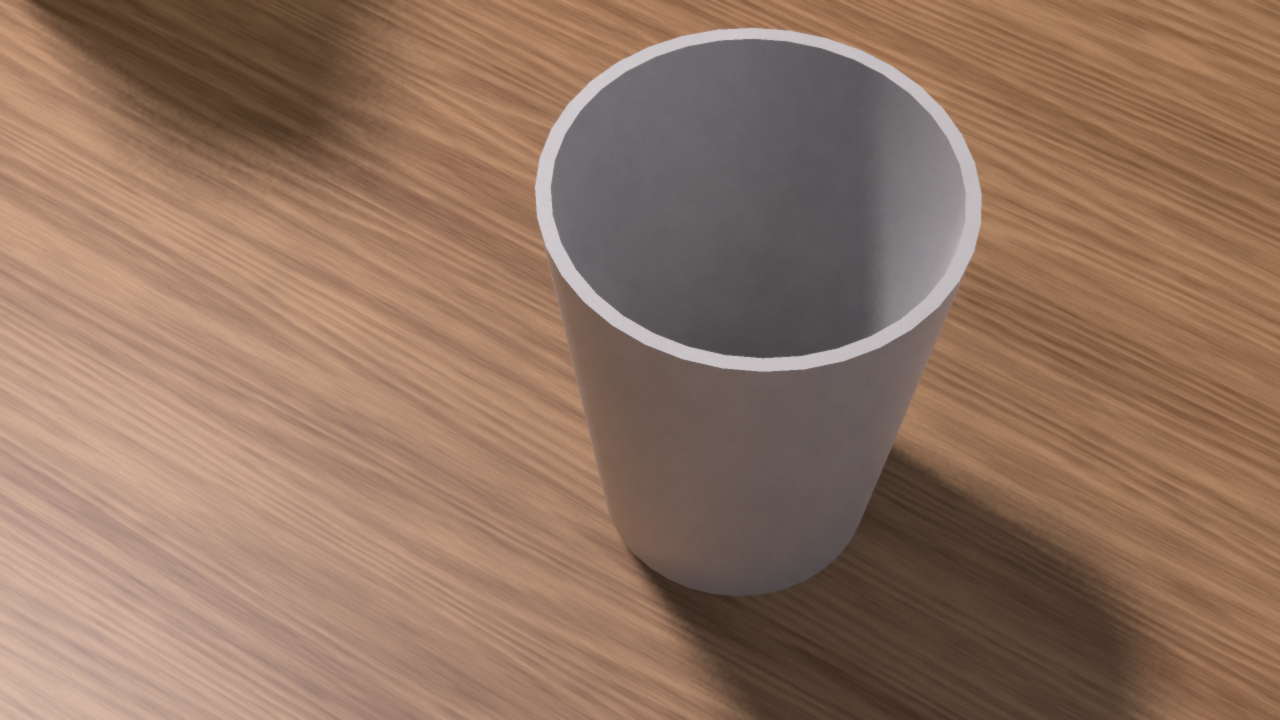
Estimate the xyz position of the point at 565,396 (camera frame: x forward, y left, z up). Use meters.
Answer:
(0.539, 0.017, -0.009)

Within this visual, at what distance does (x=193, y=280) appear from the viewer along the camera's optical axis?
0.558 metres

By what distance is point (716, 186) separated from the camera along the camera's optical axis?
494mm

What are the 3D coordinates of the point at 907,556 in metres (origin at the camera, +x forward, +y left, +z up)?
(0.515, -0.060, -0.044)

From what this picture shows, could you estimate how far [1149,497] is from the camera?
0.525 meters

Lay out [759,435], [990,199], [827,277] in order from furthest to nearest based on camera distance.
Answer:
1. [990,199]
2. [827,277]
3. [759,435]

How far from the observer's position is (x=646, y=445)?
45.8 cm

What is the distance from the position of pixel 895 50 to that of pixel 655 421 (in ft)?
0.643

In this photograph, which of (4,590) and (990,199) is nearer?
(4,590)

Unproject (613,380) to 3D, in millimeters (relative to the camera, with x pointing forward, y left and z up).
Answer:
(444, 5, -4)

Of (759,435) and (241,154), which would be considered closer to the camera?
(759,435)

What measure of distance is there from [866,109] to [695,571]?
0.354ft

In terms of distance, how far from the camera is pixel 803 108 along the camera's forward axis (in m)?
0.477

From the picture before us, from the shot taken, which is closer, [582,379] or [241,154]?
[582,379]

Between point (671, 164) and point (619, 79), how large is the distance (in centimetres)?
3.2

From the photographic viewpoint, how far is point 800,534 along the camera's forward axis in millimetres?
485

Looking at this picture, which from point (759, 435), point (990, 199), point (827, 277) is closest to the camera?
point (759, 435)

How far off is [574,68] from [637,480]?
0.530 feet

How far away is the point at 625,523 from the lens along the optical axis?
1.654 ft

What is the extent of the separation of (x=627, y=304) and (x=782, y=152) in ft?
0.161

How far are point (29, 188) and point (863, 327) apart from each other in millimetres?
216

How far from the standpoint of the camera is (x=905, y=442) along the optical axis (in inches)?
20.98

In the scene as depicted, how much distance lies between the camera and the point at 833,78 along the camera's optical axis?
468 mm
